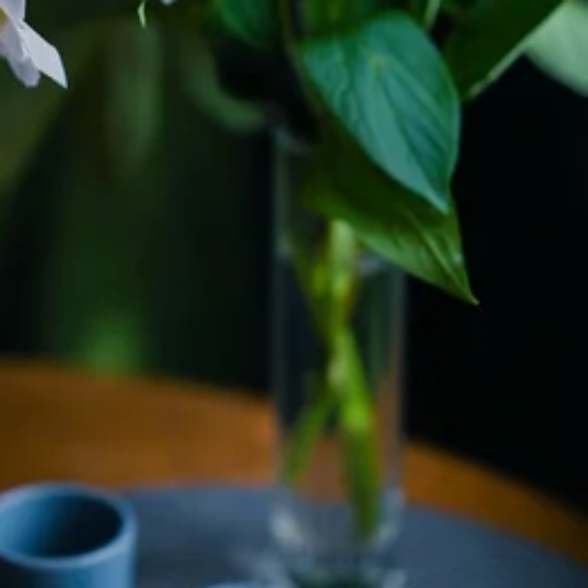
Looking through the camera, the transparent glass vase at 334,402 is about 136cm away.
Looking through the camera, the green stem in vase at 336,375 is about 136cm away.
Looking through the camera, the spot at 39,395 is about 161cm away.
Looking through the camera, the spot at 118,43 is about 181cm away.
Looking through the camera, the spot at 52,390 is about 162cm away.
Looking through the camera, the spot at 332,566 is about 139cm away.
